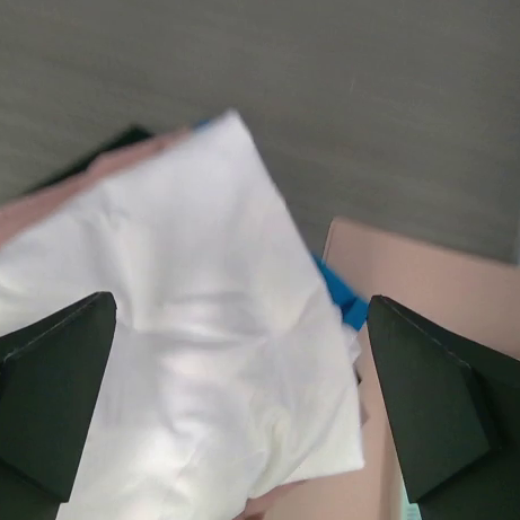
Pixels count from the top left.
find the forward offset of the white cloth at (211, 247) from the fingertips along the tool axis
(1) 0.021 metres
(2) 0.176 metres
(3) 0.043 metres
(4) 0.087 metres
(4) 0.087 metres
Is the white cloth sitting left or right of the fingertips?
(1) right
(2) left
(2) left
